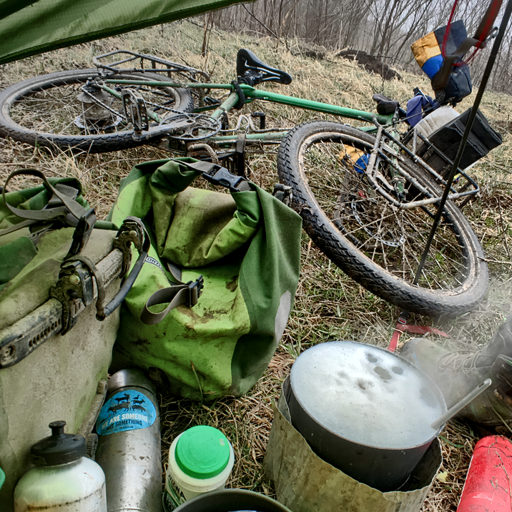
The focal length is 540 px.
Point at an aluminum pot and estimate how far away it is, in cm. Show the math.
Location: (363, 411)
Endpoints: (294, 363), (425, 450)
Size in pixels = sqrt((425 - 294)**2 + (450 - 363)**2) = 157 px
Physical size ~ 18.2 cm
Depth = focal length * physical size / size in pixels = 540 * 18.2 / 157 = 62.6 cm
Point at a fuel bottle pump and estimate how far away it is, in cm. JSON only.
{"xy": [484, 510], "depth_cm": 73.5}
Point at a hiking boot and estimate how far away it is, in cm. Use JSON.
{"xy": [507, 387], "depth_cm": 88.2}
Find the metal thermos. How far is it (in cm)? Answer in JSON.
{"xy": [131, 467], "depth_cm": 62.7}
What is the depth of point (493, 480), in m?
0.778
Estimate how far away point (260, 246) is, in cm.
78.5
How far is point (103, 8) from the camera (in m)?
0.643
